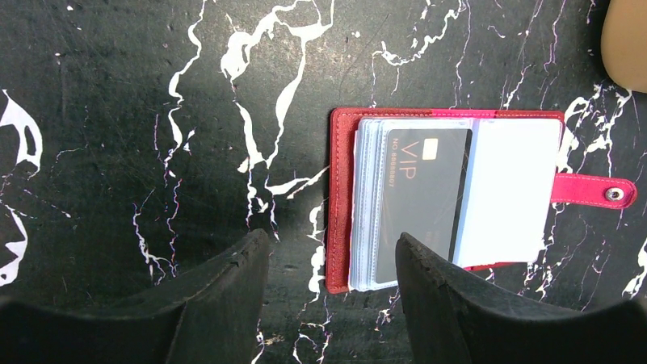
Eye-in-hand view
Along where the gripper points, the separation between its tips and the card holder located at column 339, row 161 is 0.046 m.
